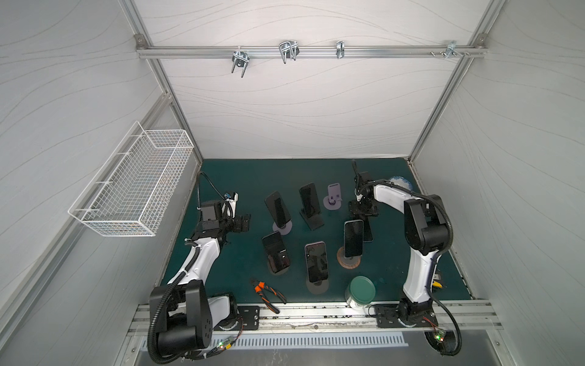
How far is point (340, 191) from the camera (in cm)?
100.7
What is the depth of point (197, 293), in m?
0.42
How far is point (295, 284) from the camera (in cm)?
82.4
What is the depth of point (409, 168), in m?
1.23
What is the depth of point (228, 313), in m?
0.64
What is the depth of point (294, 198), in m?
0.91
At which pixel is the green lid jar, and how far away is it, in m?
(360, 289), 0.714 m
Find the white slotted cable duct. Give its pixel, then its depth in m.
(372, 339), 0.721 m
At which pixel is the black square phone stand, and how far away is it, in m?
(314, 220), 0.993 m
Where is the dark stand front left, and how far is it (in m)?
(283, 270), 0.826 m
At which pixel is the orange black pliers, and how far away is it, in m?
(260, 286), 0.811 m
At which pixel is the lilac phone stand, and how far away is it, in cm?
(333, 201), 100.7 cm
